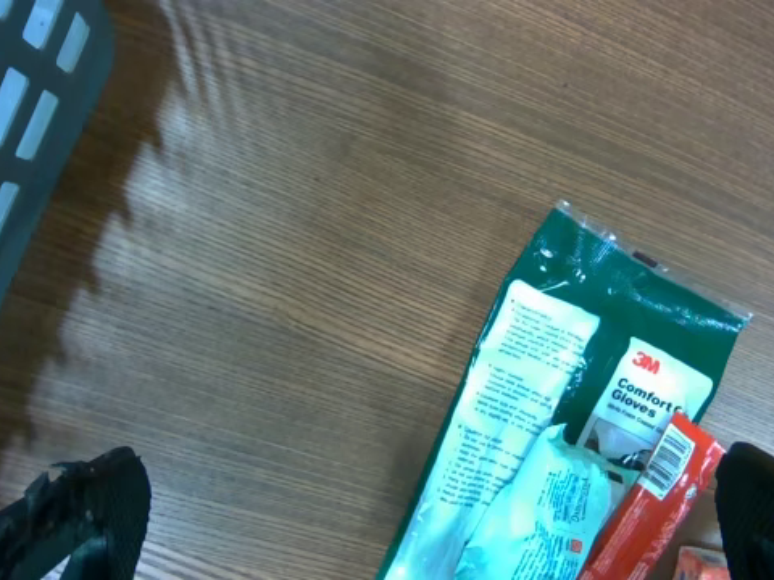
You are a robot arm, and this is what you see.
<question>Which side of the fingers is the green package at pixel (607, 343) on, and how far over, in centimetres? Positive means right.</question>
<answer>8.4</answer>
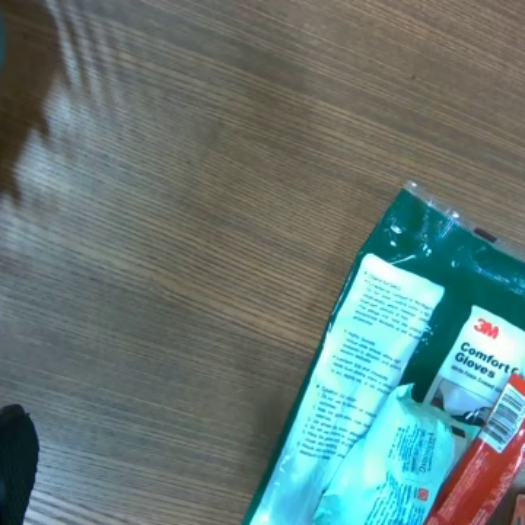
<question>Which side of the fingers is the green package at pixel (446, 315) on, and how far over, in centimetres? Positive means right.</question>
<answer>8.2</answer>
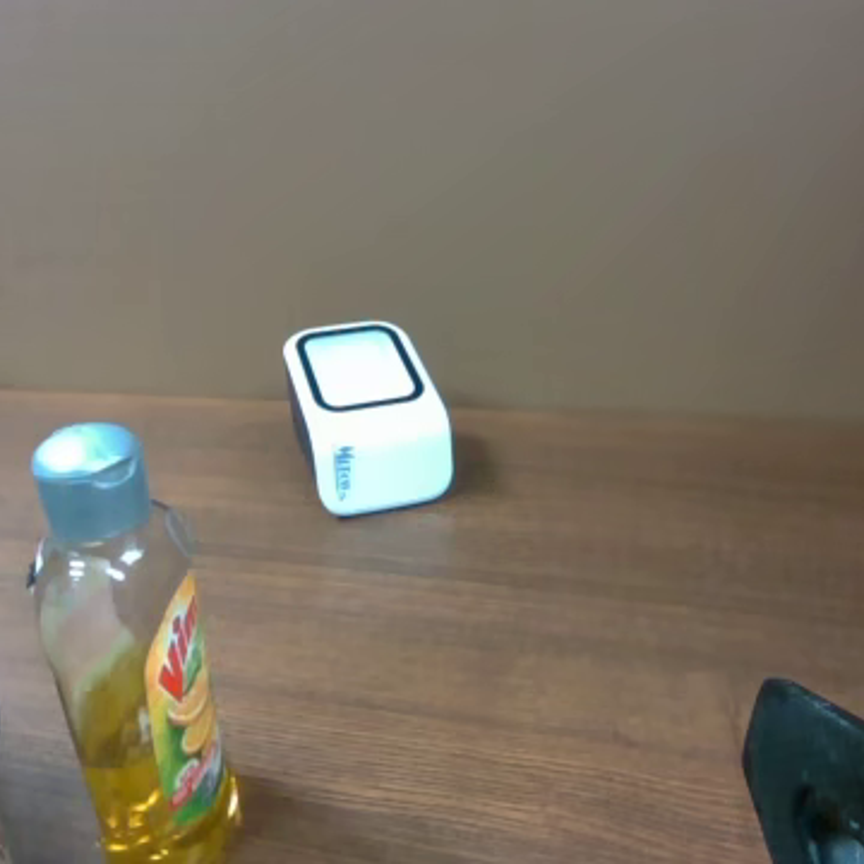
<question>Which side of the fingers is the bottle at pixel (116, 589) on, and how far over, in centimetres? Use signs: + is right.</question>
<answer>-7.5</answer>
